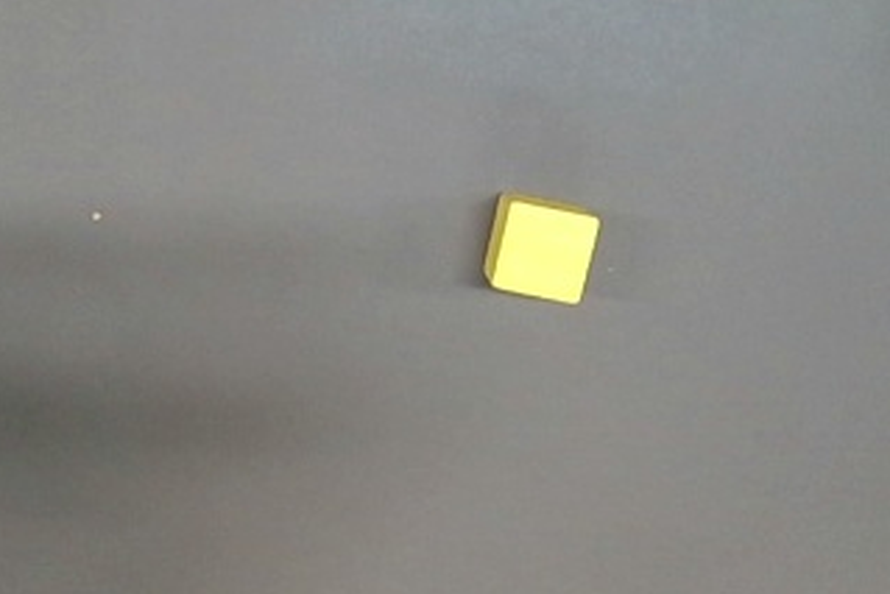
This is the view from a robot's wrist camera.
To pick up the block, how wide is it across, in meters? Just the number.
0.054
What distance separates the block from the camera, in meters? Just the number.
0.588
